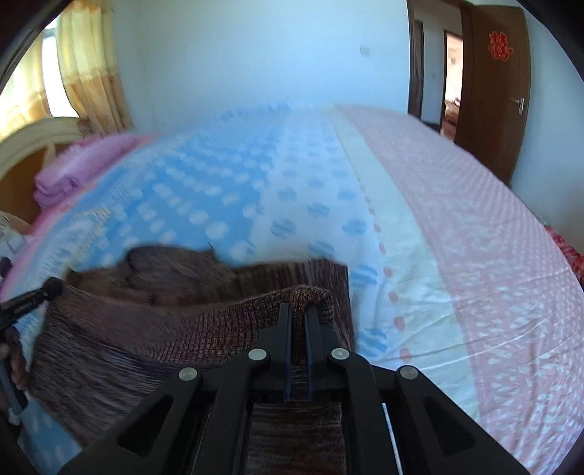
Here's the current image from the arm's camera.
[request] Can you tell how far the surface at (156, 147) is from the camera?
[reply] Approx. 74.8 centimetres
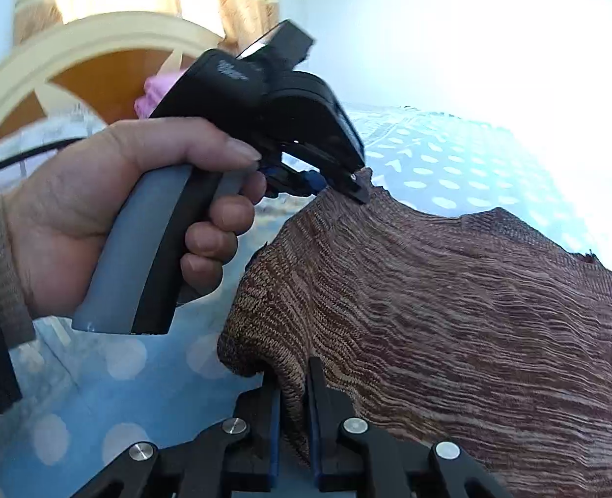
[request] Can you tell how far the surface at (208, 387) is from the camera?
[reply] Approx. 13.7 centimetres
